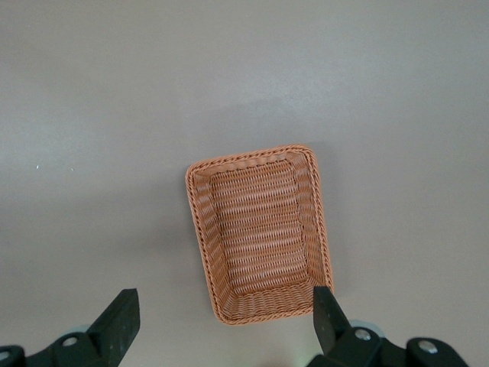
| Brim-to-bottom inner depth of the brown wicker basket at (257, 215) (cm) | 5.9 |
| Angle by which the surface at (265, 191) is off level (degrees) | 0 |
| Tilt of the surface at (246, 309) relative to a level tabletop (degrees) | 64 |
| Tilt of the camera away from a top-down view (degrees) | 10 |
